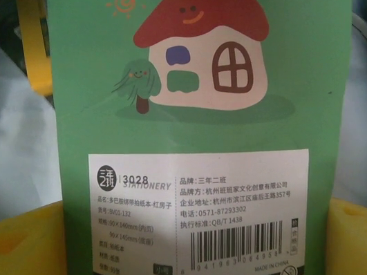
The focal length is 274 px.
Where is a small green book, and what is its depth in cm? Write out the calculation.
Location: (197, 85)
Edges: (56, 112), (340, 112)
Apparent size = 340 - 56 = 284 px
Actual size: about 9.3 cm
Distance = focal length * actual size / apparent size = 274 * 9.3 / 284 = 9.0 cm
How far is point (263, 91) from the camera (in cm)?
8.5
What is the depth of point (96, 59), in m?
0.084
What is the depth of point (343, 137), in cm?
16.5
